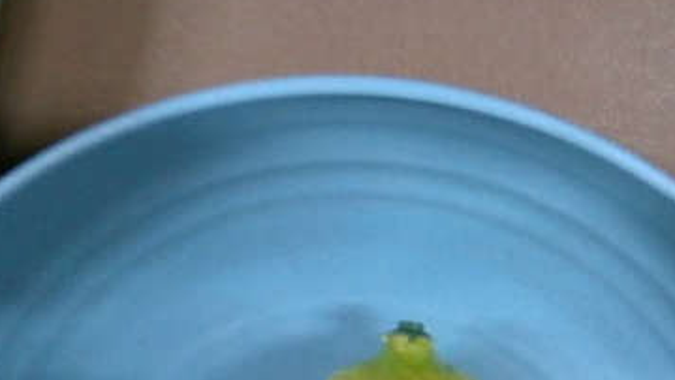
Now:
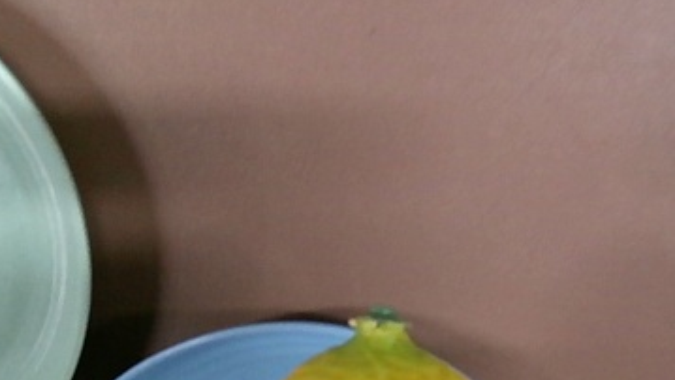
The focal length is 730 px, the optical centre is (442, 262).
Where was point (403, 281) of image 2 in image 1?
[604, 86]
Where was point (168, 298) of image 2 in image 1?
[157, 66]
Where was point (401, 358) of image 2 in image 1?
moved
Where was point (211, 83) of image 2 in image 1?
out of view
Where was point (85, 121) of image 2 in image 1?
out of view
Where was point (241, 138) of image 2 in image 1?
out of view
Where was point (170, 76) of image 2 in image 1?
out of view
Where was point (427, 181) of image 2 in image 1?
out of view
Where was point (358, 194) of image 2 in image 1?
out of view
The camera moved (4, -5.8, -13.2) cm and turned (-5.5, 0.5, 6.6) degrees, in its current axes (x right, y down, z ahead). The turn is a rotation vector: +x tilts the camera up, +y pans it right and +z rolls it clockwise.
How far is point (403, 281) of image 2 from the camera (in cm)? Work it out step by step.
Match in image 1: (604, 86)
Lens distortion: small
With the camera's turn undone = (604, 86) rotated by (5.5, -0.5, -6.6) degrees = (576, -7)
Disparity in y = -7 - 281 = -288 px
Pixels from centre = -7 - 262 = -269 px
Depth = (focal length * move down - pixels from centre * move ahead) / disparity = (730 * (-5.8) - (-269) * (-13.2)) / (-288) = (-4234 - 3550.8) / (-288) = -7784.8 / (-288) = 27.0 cm
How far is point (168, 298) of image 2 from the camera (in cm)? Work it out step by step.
Match in image 1: (157, 66)
Lens distortion: small
With the camera's turn undone = (157, 66) rotated by (5.5, -0.5, -6.6) degrees = (116, 24)
Disparity in y = 24 - 298 = -274 px
Pixels from centre = 24 - 262 = -238 px
Depth = (focal length * move down - pixels from centre * move ahead) / disparity = (730 * (-5.8) - (-238) * (-13.2)) / (-274) = (-4234 - 3141.6) / (-274) = -7375.6 / (-274) = 26.9 cm
